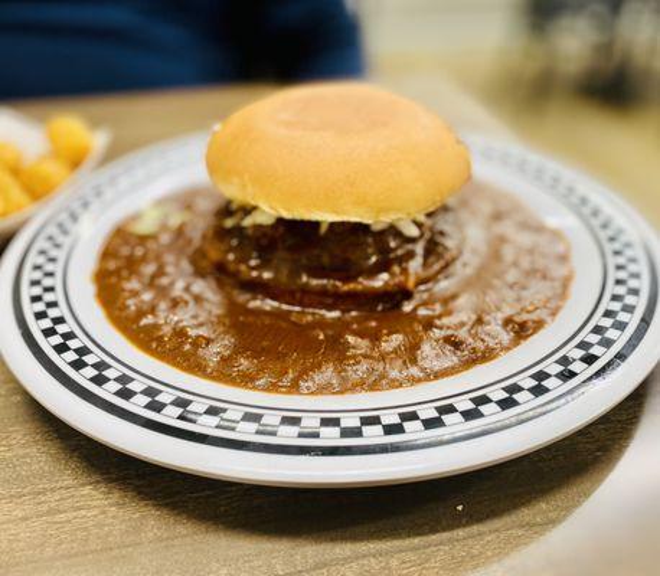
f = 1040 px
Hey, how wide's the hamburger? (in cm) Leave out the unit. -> 10.2
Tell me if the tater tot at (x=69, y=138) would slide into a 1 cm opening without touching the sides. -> No
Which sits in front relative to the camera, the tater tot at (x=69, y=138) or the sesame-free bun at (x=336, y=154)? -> sesame-free bun
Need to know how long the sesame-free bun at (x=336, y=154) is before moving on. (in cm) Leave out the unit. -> 10.3
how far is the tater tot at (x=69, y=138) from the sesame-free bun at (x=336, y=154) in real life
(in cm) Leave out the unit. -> 17.3
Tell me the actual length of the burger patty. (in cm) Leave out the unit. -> 10.4
